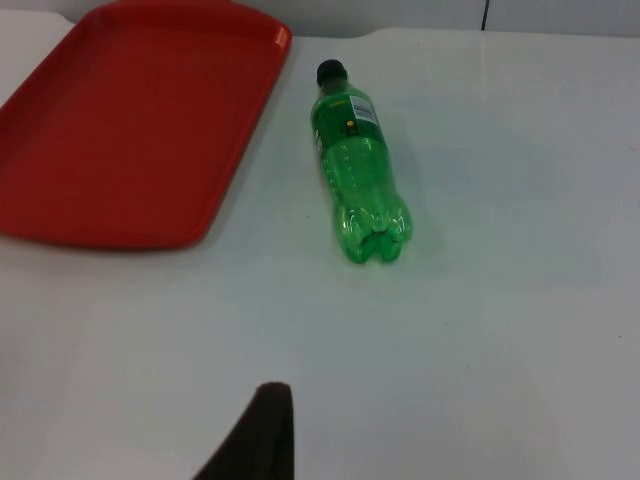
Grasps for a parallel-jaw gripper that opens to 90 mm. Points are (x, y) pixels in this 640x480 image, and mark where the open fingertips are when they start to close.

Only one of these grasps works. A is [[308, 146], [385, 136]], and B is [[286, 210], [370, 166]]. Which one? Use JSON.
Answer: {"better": "A", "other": "finger_hits_object"}

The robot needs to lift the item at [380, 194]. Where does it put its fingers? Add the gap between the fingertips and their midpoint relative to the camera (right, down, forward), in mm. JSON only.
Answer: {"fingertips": [[305, 152], [391, 140]], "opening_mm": 78, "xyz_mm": [27, -99, 544]}

